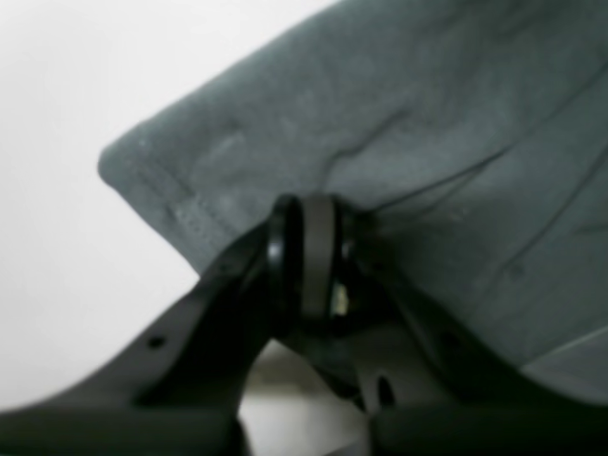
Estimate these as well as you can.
How far into the scene is the point at (x=19, y=86), counting from the camera? Answer: Around 0.084 metres.
Which one is farther, camera-wise: the point at (x=62, y=48) or the point at (x=61, y=379)? Answer: The point at (x=61, y=379), by depth.
Distance of the point at (x=53, y=353) from the lens? Answer: 0.131 metres or so.
Need depth of the point at (x=132, y=308) from the camera. Answer: The point at (x=132, y=308) sits about 0.121 metres away.
